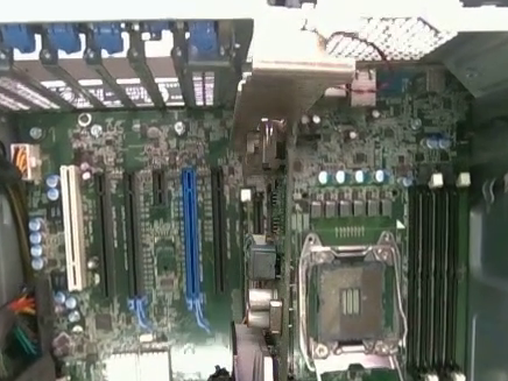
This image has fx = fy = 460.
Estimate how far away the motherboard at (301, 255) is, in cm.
33.5
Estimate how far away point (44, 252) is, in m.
0.326
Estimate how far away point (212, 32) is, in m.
0.202
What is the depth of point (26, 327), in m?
0.300
